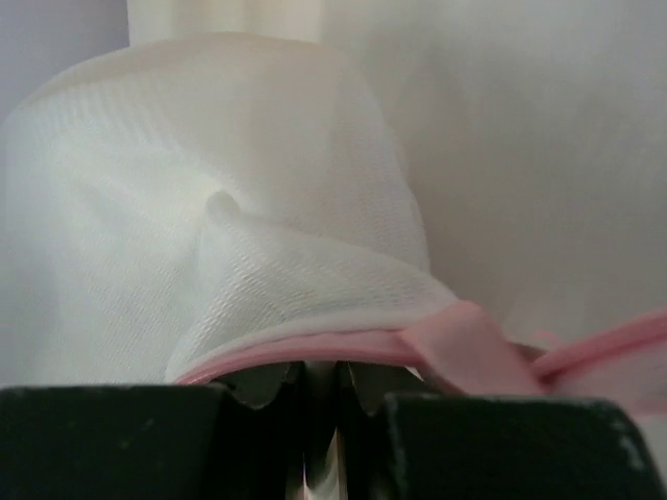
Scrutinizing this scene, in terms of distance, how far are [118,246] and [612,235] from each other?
180 mm

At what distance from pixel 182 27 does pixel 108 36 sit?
24.8cm

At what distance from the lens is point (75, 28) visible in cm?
47.3

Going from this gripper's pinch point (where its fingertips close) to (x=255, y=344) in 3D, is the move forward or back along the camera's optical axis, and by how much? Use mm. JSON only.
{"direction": "back", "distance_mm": 62}

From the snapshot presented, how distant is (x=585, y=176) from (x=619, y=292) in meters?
0.031

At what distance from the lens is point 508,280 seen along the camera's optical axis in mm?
127

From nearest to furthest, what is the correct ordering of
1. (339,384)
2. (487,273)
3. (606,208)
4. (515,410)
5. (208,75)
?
1. (515,410)
2. (339,384)
3. (606,208)
4. (487,273)
5. (208,75)

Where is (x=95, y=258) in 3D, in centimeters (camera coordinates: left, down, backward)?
(10.8, 0.2, -18.3)

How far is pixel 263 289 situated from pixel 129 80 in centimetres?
12.5

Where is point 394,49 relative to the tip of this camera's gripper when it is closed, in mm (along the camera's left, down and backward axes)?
(-26, -95, -1)

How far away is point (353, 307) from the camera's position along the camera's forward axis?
0.092 m

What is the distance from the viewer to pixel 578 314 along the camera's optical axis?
0.364 feet

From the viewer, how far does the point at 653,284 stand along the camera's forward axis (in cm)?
9.6

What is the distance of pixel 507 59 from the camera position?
0.116m

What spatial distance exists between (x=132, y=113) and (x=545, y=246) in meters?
0.156

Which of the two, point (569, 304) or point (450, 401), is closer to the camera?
point (450, 401)

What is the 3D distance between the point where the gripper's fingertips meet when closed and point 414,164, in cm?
6.3

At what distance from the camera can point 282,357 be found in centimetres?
9.0

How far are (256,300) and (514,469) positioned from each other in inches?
2.93

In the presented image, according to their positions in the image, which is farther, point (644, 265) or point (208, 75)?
point (208, 75)

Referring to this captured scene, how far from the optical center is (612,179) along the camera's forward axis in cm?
10.0

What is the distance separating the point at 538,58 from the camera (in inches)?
4.30

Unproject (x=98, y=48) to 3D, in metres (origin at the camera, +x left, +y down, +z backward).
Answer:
(0.287, -0.251, -0.493)

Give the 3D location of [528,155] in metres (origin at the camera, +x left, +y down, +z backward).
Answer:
(-0.056, -0.028, -0.116)

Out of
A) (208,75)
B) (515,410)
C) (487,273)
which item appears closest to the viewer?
(515,410)

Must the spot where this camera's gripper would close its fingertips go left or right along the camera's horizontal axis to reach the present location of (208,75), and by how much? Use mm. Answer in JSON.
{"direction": "left", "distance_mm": 46}

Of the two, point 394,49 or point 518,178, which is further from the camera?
point 394,49
